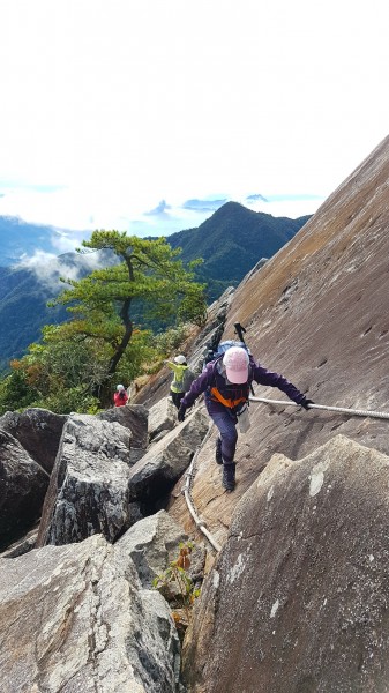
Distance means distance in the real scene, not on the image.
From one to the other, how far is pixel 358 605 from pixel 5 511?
9533mm

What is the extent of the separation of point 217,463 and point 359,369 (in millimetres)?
3106

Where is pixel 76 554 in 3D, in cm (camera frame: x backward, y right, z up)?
(-529, -134, -237)

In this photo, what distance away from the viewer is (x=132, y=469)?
10.8 m

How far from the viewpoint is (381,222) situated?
1034 cm

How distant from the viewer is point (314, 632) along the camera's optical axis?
136 inches

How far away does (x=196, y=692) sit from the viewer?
4.32 m

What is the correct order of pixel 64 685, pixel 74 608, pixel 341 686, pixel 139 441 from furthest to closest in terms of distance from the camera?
pixel 139 441 → pixel 74 608 → pixel 64 685 → pixel 341 686

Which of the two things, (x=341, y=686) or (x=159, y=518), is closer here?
(x=341, y=686)

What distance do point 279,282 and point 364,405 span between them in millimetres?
10675

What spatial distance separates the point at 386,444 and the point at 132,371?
90.5ft

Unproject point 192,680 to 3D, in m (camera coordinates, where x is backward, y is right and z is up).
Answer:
(-4.47, -0.02, -3.21)

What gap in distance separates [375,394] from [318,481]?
7.40 feet

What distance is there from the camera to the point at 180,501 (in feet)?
27.6

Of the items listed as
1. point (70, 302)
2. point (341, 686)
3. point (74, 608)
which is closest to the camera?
point (341, 686)

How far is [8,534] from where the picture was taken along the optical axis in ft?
35.6

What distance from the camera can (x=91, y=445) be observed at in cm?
957

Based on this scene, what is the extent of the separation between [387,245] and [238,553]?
6741mm

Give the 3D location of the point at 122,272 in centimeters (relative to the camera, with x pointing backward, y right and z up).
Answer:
(-3014, -463, 482)

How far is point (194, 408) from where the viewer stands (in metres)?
13.2

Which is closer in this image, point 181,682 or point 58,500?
point 181,682

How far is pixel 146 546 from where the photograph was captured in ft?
21.9

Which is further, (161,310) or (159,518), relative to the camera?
(161,310)
